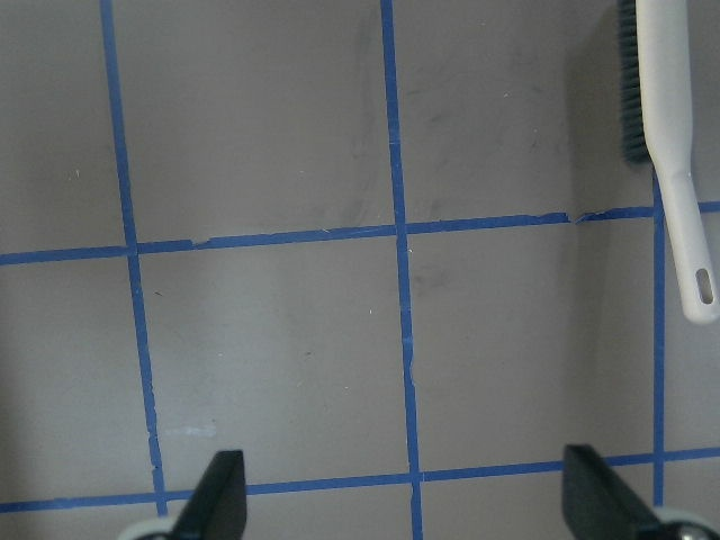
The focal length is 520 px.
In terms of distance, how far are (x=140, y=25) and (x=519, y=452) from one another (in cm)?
51.8

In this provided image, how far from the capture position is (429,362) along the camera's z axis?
1.605 feet

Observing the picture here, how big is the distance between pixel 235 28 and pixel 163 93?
84mm

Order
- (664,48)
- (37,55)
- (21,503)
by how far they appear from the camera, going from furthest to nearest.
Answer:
(21,503)
(37,55)
(664,48)

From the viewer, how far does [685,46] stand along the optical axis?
409 mm

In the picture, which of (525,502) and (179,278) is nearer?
(179,278)

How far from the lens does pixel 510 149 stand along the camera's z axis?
0.467m

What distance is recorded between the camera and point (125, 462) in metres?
0.494

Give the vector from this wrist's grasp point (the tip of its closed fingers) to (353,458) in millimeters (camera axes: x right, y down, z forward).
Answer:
(-20, 121, 338)

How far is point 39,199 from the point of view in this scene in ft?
1.519

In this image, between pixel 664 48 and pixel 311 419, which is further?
pixel 311 419

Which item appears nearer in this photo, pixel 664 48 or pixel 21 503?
pixel 664 48

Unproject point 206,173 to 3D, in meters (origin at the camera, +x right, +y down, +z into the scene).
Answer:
(-0.138, -0.087, 0.463)

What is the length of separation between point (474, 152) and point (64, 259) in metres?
0.380

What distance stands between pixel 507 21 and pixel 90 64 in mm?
363

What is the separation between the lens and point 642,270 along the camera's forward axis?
483 mm

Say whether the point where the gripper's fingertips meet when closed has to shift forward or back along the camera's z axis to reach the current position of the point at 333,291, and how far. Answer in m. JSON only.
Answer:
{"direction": "forward", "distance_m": 0.319}

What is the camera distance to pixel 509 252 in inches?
18.82

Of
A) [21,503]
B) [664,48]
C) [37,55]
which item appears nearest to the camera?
[664,48]

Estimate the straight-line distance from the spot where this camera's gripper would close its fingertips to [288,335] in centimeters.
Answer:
33.2

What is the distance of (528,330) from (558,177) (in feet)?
0.468

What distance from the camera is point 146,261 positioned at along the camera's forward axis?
472mm

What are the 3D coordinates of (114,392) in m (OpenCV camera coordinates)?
(-0.230, 0.112, 0.486)

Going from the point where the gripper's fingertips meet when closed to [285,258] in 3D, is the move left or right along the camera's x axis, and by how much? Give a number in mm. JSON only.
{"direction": "left", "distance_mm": 81}

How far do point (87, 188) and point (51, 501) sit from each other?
301 millimetres

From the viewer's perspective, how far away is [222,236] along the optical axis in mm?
471

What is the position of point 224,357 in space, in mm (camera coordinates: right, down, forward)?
(-127, 79, 484)
